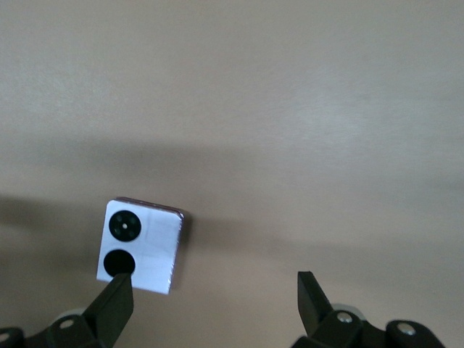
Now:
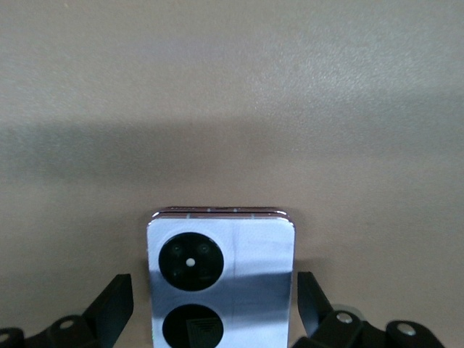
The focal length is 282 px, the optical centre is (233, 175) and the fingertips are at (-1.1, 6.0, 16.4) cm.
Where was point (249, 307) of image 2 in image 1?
[151, 257]
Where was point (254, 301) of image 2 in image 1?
[154, 255]
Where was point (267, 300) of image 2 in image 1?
[161, 256]
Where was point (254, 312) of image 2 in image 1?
[153, 260]
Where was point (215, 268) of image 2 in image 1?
[136, 231]
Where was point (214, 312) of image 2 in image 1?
[131, 256]
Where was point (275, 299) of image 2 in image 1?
[165, 256]
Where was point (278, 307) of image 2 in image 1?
[166, 261]
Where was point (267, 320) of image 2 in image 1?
[159, 266]
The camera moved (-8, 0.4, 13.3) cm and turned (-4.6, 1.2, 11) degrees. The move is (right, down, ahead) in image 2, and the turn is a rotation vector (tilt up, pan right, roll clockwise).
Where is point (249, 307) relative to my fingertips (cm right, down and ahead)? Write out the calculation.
In image 1: (151, 257)
Lens distortion: small
Without the rotation = (151, 257) rotated by (4.6, -1.2, -11) degrees = (161, 248)
Shift in x = 161 - 249 = -88 px
Pixels from centre = 161 - 233 = -72 px
Depth = (focal length * move right - pixels from centre * move ahead) / shift = (282 * (-8) - (-72) * 13.3) / (-88) = (-2256 - (-957.6)) / (-88) = -1298.4 / (-88) = 14.8 cm
Right of the camera = (x - centre x) * depth / focal length = (249 - 233) * 14.8 / 282 = 0.8 cm
Down from the camera = (y - centre y) * depth / focal length = (307 - 175) * 14.8 / 282 = 6.9 cm
From the fingertips = (right, down, depth) - fingertips = (0.8, 6.9, 14.8) - (-1.1, 6.0, 16.4) = (1.9, 0.9, -1.6) cm
If I closed now, would that point be between the fingertips? yes
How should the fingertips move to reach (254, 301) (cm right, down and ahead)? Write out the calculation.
In image 1: (154, 255)
Lens distortion: small
Without the rotation = (154, 255) rotated by (4.6, -1.2, -11) degrees = (164, 245)
Shift in x = 164 - 254 = -90 px
Pixels from centre = 164 - 233 = -69 px
Depth = (focal length * move right - pixels from centre * move ahead) / shift = (282 * (-8) - (-69) * 13.3) / (-90) = (-2256 - (-917.7)) / (-90) = -1338.3 / (-90) = 14.9 cm
Right of the camera = (x - centre x) * depth / focal length = (254 - 233) * 14.9 / 282 = 1.1 cm
Down from the camera = (y - centre y) * depth / focal length = (301 - 175) * 14.9 / 282 = 6.7 cm
From the fingertips = (right, down, depth) - fingertips = (1.1, 6.7, 14.9) - (-1.1, 6.0, 16.4) = (2.2, 0.7, -1.5) cm
If I closed now, would that point be between the fingertips? maybe
